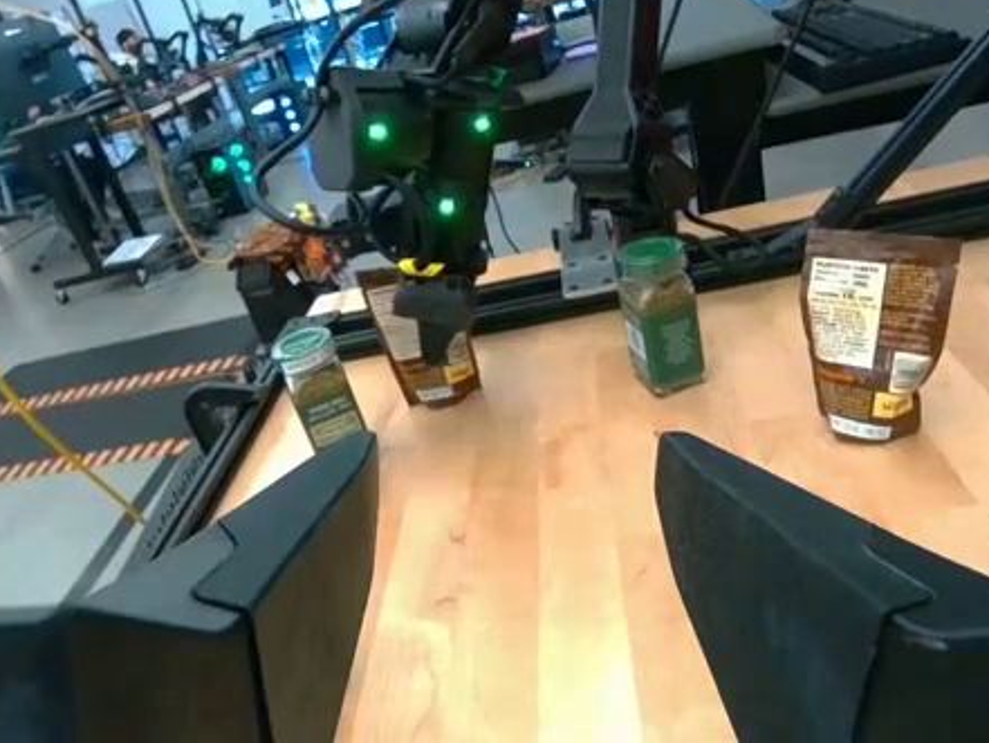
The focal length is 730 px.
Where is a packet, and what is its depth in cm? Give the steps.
Location: (880, 279)
Opposite edges: (856, 439), (885, 235)
Size in pixels = √((885 - 856)² + (439 - 235)²) = 206 px
True size ≈ 12.1 cm
Depth = focal length · true size / size in pixels = 730 · 12.1 / 206 = 42.9 cm
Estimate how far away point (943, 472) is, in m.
0.40
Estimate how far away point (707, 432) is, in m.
0.48
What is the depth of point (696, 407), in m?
0.51
